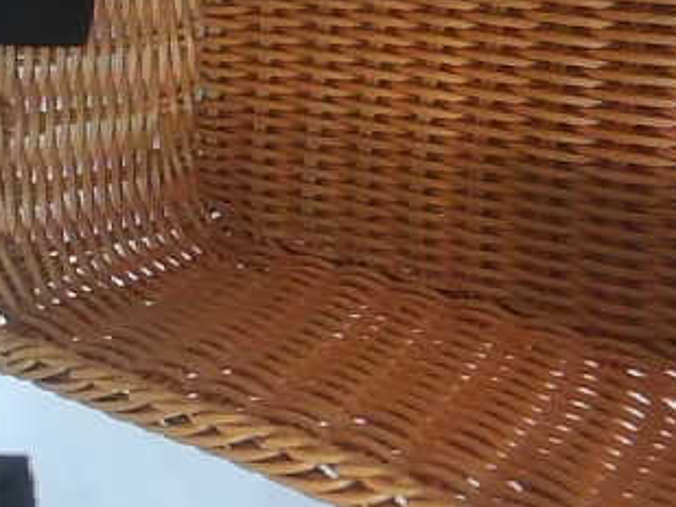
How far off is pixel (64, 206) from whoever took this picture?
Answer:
~37.5cm
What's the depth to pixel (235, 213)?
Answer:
~38.4cm
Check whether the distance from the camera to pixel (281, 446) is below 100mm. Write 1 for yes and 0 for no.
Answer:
0
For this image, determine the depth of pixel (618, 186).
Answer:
~29.7cm
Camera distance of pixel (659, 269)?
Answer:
~29.1cm
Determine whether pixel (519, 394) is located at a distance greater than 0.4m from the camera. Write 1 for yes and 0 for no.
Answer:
0
